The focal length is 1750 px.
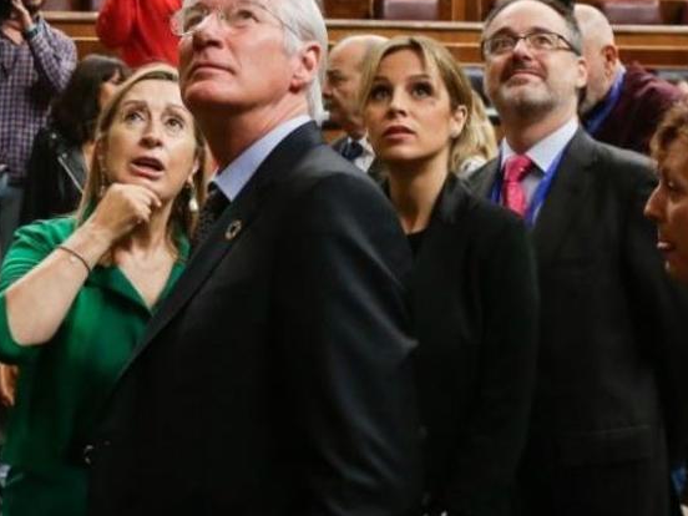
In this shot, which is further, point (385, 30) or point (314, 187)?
point (385, 30)

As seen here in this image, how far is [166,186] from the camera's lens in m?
2.12

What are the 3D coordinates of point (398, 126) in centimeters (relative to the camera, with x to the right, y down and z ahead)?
(7, -16, 214)

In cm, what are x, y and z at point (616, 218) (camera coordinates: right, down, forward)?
(35, -5, 228)

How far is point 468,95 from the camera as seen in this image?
7.53ft

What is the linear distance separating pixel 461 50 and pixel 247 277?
609cm

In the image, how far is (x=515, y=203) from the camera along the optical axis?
2.39m

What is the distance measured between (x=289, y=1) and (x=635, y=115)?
6.16 feet

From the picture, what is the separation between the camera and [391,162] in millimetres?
2139

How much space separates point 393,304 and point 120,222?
61 cm

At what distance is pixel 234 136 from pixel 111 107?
632 mm

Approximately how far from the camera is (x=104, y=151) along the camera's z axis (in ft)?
7.11

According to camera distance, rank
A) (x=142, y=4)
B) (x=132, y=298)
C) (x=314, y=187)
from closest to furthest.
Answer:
(x=314, y=187)
(x=132, y=298)
(x=142, y=4)

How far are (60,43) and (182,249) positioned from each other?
227cm

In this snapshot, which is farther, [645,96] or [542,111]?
[645,96]

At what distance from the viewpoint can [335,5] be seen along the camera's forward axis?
8.27m

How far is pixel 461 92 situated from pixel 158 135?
41 centimetres

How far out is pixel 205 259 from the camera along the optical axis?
5.03 feet

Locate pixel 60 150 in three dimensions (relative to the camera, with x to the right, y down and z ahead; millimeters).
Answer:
(-606, -231, 3721)

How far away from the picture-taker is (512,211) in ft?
6.86

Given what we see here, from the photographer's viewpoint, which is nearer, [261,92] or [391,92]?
[261,92]

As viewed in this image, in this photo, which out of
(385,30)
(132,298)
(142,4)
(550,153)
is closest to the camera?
(132,298)

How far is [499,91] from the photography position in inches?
95.9
